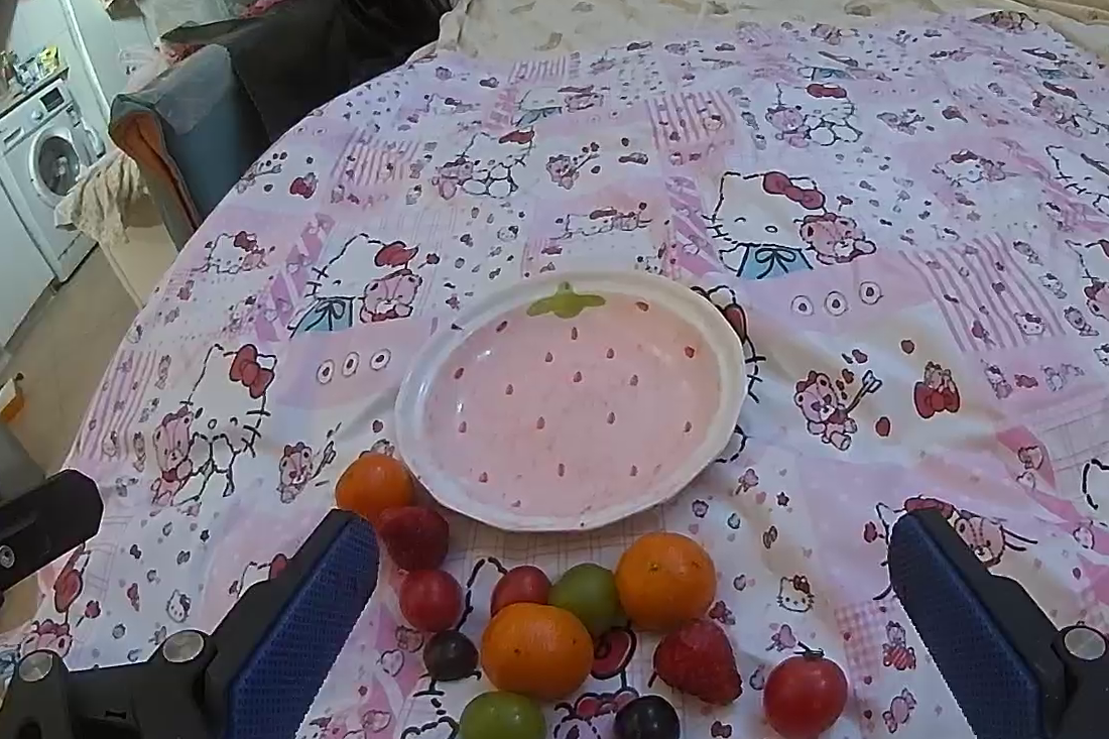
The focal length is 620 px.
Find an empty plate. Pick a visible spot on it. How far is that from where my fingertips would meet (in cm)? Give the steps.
Where the fingertips would meet: at (638, 508), depth ~ 12.9 cm
Empty plate: at (720, 413), depth ~ 32.5 cm
Forward = object depth - fingertip depth = 32.5 - 12.9 = 19.6 cm
Right of the fingertips ~ 4.5 cm
Down from the fingertips ~ 0.4 cm
Straight-line distance = sqrt(forward**2 + right**2 + down**2) = sqrt(19.6**2 + 4.5**2 + 0.4**2) = 20.1 cm
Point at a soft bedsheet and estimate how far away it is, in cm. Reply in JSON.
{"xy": [962, 272], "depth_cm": 36.3}
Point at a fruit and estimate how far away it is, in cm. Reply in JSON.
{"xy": [538, 650], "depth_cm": 21.4}
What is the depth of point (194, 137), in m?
0.513
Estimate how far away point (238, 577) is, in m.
0.267
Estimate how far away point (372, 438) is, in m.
0.349
